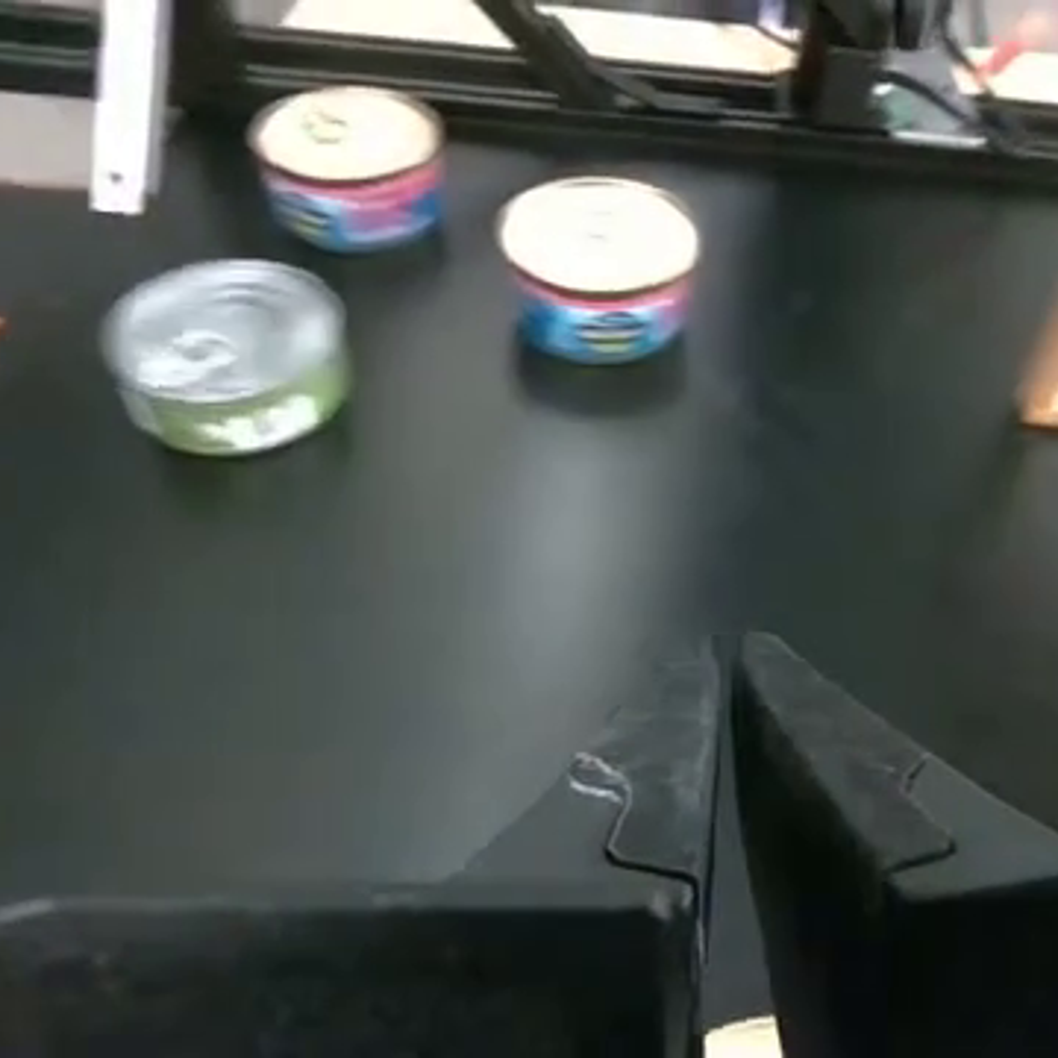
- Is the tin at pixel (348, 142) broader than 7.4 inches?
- no
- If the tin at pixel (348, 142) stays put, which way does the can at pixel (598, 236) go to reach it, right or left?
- left
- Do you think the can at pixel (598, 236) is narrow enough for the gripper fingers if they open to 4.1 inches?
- yes
